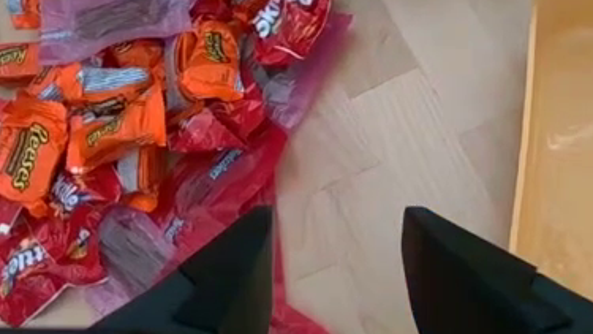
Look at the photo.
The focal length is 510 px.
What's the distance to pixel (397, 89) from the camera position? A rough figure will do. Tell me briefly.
Around 317 millimeters.
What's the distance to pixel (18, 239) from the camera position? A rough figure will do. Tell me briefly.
Around 337 millimeters.
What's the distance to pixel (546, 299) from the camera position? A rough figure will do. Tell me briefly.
Around 67 millimeters.
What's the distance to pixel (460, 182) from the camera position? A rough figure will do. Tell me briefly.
Around 294 millimeters.
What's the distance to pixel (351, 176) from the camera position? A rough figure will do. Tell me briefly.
Around 310 millimeters.
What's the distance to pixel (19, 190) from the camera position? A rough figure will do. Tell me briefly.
Around 331 millimeters.
